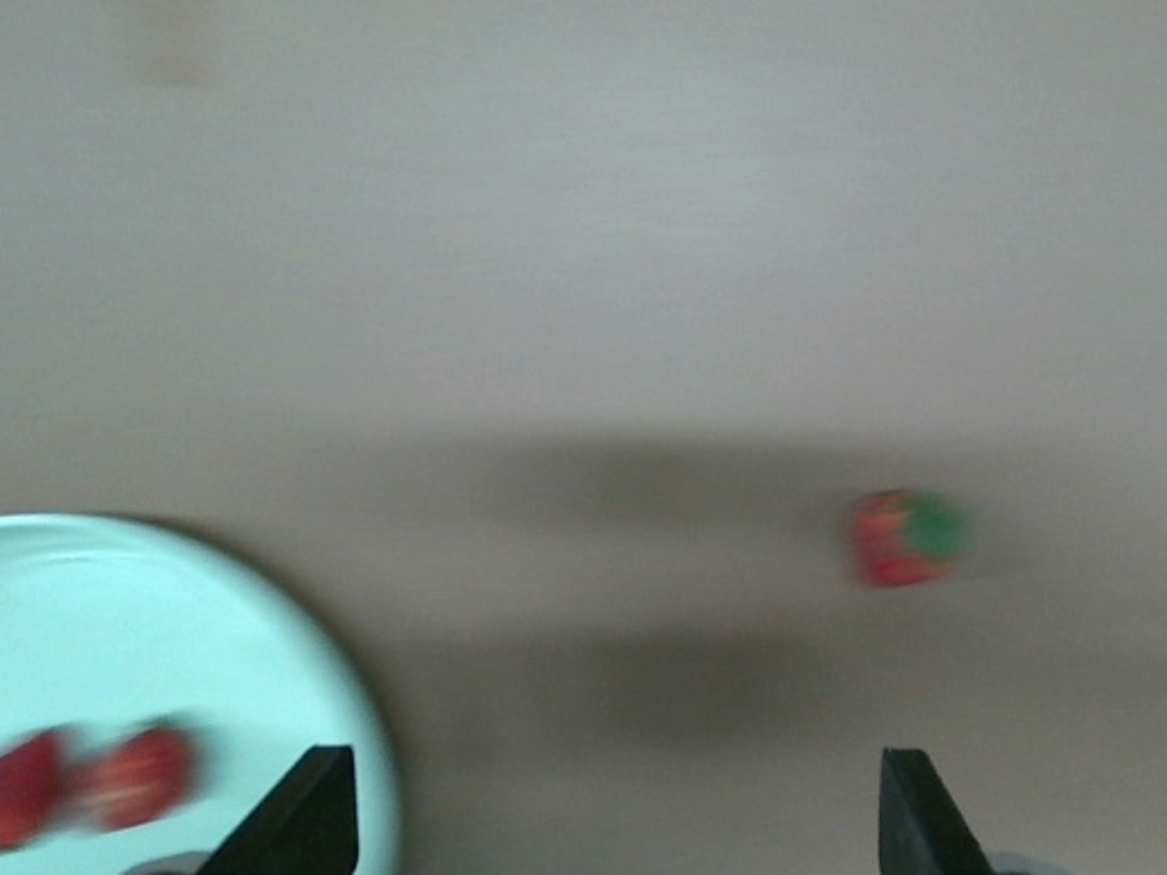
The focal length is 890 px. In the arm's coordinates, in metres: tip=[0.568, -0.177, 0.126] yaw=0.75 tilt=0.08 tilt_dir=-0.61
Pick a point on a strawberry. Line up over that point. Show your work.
Strawberry: at (17, 793)
Where the gripper would land: (639, 550)
Gap right in the picture ~ -0.199 m
Gap up in the picture ~ -0.066 m
Picture right, in the arm's axes = (cos(yaw), sin(yaw)) = (cos(0.75), sin(0.75)) = (0.732, 0.682)
Picture up, in the arm's axes = (-sin(yaw), cos(yaw)) = (-0.682, 0.732)
Move = gap right * picture right + gap up * picture up = -0.199 * (0.732, 0.682) + (-0.066) * (-0.682, 0.732) = (-0.101, -0.184) m
Goal = tip + move = (0.568, -0.177) + (-0.101, -0.184) = (0.467, -0.361) m
Length of the move = sqrt((-0.101)**2 + (-0.184)**2) = 0.210 m
Lined up to begin with (within 0.02 m)? 0.210 >= 0.02, so no
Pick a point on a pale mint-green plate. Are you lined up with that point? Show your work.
Pale mint-green plate: at (92, 627)
Where the gripper would land: (639, 550)
Gap right in the picture ~ -0.185 m
Gap up in the picture ~ -0.020 m
Picture right, in the arm's axes = (cos(yaw), sin(yaw)) = (cos(0.75), sin(0.75)) = (0.732, 0.682)
Picture up, in the arm's axes = (-sin(yaw), cos(yaw)) = (-0.682, 0.732)
Move = gap right * picture right + gap up * picture up = -0.185 * (0.732, 0.682) + (-0.020) * (-0.682, 0.732) = (-0.122, -0.141) m
Goal = tip + move = (0.568, -0.177) + (-0.122, -0.141) = (0.446, -0.318) m
Length of the move = sqrt((-0.122)**2 + (-0.141)**2) = 0.186 m
Lined up (within 0.02 m)? 0.186 >= 0.02, so no
